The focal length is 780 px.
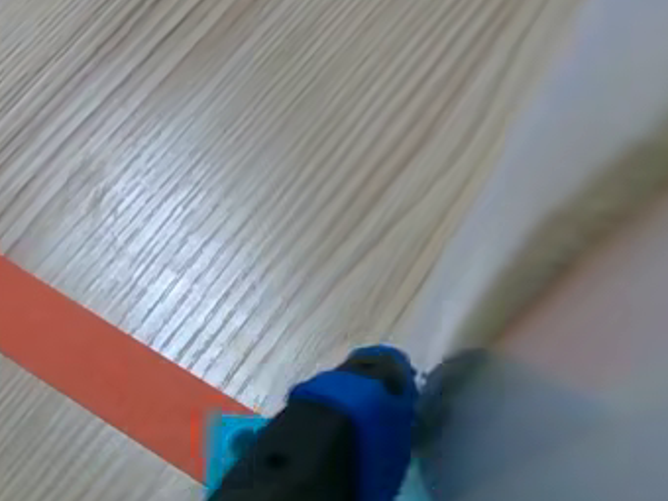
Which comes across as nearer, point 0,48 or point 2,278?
point 2,278

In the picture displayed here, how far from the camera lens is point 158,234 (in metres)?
0.206

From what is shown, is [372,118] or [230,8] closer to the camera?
[372,118]

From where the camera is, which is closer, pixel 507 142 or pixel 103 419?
pixel 103 419

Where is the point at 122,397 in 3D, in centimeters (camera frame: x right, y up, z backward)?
(-5.0, -3.5, -18.3)

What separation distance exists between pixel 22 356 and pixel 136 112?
0.250ft

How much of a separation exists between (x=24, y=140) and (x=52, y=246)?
0.036 meters

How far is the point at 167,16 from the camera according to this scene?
244 mm

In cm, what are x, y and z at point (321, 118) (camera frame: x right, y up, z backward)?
(-0.3, 3.6, -22.3)

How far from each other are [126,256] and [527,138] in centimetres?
11.2

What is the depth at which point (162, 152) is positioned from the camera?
0.219 metres

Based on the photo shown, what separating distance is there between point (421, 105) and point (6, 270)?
119 mm

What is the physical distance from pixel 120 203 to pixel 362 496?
112 mm

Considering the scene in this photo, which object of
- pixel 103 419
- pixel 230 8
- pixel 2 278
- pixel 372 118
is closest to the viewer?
pixel 103 419

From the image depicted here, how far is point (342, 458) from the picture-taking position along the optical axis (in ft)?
0.406

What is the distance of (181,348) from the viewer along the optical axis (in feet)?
0.621

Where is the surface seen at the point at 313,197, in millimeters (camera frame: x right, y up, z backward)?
(-5, 14, -210)

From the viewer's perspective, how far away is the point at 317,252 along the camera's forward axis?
0.201 meters

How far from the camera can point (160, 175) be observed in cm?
21.5

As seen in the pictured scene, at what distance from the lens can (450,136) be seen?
218 millimetres

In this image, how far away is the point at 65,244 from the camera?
205 mm

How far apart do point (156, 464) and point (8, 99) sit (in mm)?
118

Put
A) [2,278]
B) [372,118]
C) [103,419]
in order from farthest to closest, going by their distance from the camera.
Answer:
[372,118]
[2,278]
[103,419]
